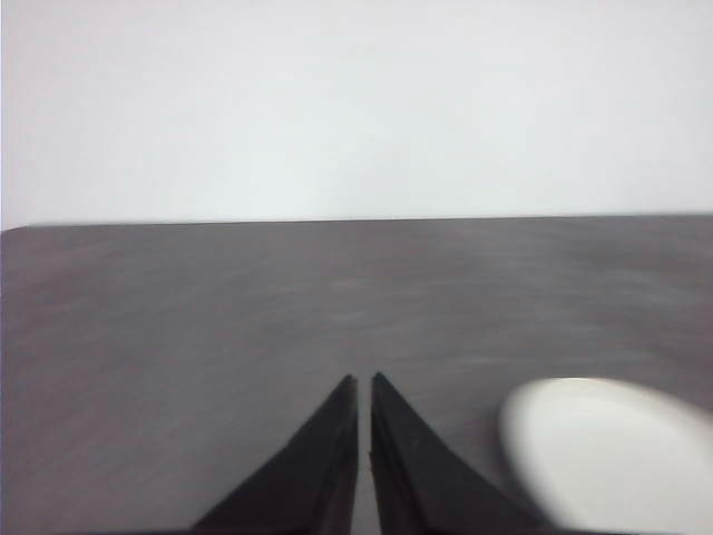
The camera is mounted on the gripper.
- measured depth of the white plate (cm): 40.7
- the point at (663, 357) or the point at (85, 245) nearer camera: point at (663, 357)
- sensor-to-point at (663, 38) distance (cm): 77.0
